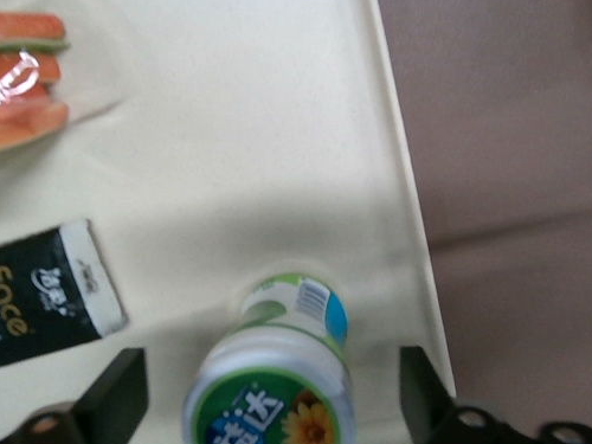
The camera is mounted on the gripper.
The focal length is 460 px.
**Question:** In image space from the wrist cam, does the gripper go up or down toward the cream tray near <253, 148>?
**Answer:** up

**Question:** Robot self-check: advance 4.6 in in gripper direction; still short of the cream tray near <253, 148>?
**Answer:** No

**Question:** Please find the distance between the green gum near <270, 410> and the gripper's fingertips. Give it in inches. Digits only.
**Answer:** 0.8

**Question:** How far apart sideways are the gripper tips and the cream tray near <253, 148>, and in what direction in inches? Digits only. Count right as positive.
**Answer:** -0.6

